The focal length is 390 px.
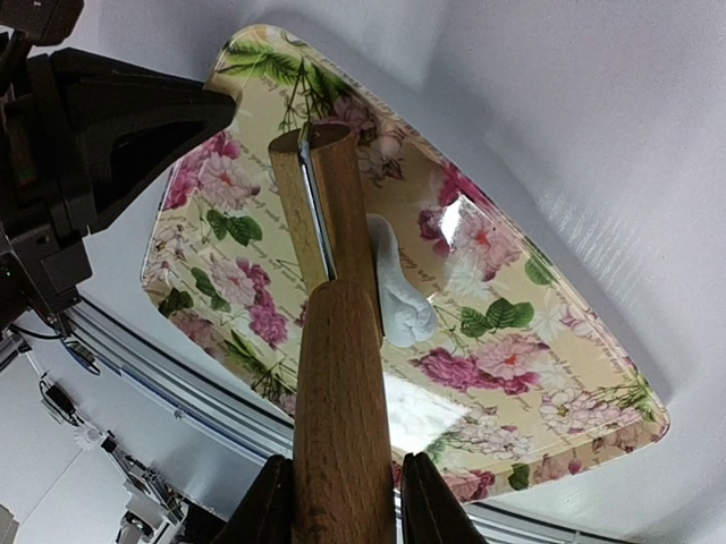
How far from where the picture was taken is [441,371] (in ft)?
0.661

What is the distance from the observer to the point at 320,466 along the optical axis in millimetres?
79

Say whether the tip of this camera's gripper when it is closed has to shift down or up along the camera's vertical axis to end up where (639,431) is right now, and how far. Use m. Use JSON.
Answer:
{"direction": "down", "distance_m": 0.042}

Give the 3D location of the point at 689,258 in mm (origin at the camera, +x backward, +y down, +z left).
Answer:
(-118, -6, -136)

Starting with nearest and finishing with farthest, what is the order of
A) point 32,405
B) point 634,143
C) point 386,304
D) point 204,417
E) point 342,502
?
point 342,502, point 634,143, point 386,304, point 204,417, point 32,405

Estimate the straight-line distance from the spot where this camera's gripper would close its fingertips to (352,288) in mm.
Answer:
56

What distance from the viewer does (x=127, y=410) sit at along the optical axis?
0.471m

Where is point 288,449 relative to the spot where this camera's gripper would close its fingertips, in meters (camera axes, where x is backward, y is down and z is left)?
(-0.221, 0.103, 0.060)

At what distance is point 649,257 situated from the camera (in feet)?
0.414

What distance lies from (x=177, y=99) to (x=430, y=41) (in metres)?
0.095

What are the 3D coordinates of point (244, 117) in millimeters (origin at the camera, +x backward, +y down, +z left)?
(-153, -66, 47)

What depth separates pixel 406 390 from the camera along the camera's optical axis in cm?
22.2

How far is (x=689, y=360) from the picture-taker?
5.61 inches

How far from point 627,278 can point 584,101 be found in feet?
0.247

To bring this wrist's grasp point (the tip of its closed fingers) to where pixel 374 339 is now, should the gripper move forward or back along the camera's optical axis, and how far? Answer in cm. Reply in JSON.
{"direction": "forward", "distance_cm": 2.0}

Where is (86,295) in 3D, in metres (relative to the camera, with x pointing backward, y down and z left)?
(-0.319, 0.022, 0.260)

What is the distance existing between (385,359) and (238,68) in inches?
6.36

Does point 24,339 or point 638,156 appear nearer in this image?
point 638,156

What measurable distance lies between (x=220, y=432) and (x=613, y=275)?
0.356 metres

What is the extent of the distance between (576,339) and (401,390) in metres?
0.106

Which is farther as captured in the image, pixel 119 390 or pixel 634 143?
pixel 119 390

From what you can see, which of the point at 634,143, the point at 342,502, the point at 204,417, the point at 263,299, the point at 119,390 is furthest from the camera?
the point at 119,390

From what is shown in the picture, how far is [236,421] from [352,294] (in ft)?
0.845

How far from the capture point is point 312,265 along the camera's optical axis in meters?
0.133

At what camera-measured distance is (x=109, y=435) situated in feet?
2.149

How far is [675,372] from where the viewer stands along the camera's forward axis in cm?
14.9

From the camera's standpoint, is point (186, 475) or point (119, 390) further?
point (186, 475)
